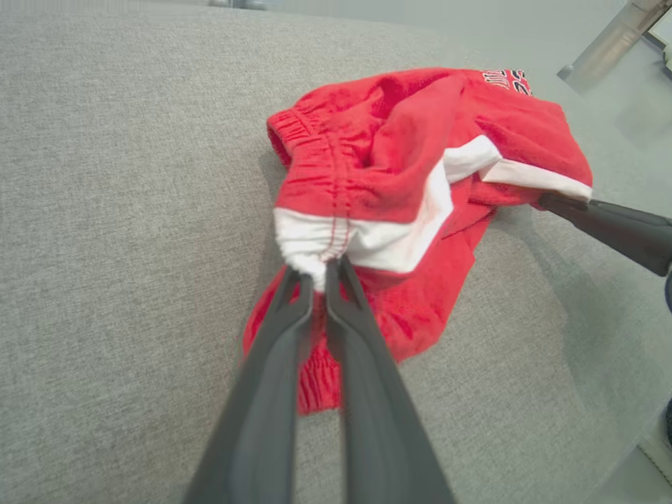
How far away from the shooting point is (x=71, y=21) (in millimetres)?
225

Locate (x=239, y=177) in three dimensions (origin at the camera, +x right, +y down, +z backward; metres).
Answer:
(-0.056, -0.044, -0.195)

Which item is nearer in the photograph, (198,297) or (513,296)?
(198,297)

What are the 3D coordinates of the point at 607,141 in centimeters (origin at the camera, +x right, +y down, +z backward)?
(34.2, -13.9, -44.3)

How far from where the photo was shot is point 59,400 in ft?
0.388

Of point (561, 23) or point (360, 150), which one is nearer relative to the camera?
point (360, 150)

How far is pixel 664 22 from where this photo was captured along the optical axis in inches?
131.27

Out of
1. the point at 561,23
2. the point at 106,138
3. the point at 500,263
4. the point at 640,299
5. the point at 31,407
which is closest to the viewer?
the point at 31,407

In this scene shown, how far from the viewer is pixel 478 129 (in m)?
0.217

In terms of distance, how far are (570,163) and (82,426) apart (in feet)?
0.953

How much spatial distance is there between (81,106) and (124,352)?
0.488 feet

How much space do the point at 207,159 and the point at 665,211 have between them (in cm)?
49.0

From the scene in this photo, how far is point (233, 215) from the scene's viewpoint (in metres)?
0.181

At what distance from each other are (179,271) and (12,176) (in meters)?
0.095

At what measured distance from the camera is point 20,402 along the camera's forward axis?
0.113 m

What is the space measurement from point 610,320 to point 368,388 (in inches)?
11.14

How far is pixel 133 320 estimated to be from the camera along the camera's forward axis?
0.457ft

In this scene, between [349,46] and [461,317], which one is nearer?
[461,317]

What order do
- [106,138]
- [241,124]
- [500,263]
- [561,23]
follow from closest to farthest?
[106,138], [241,124], [500,263], [561,23]

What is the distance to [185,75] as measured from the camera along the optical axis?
226mm

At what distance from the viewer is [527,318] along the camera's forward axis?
23.1 centimetres

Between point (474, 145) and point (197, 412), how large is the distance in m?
0.195

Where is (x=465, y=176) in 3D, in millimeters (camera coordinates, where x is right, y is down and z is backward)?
(75, -44, -204)
